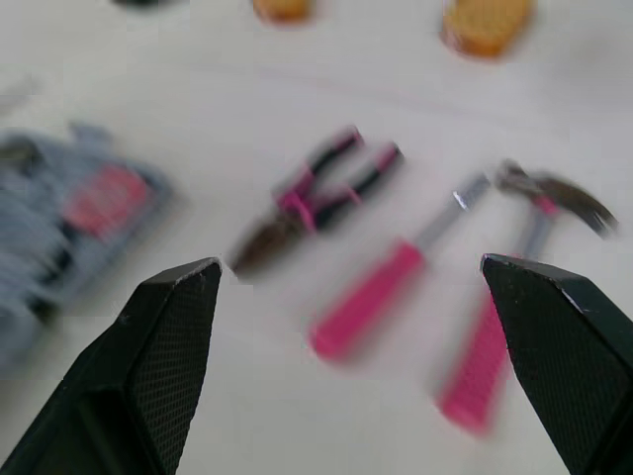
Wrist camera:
Depth reading at the spot at 559,434? (Unit: m) Answer: 0.071
Depth reading at the spot at 63,387? (Unit: m) Answer: 0.057
Depth reading at the spot at 504,326? (Unit: m) Answer: 0.094
Depth reading at the spot at 311,338? (Unit: m) Answer: 0.215
Depth reading at the spot at 505,167? (Unit: m) Answer: 0.293
Depth reading at the spot at 477,221? (Unit: m) Answer: 0.263
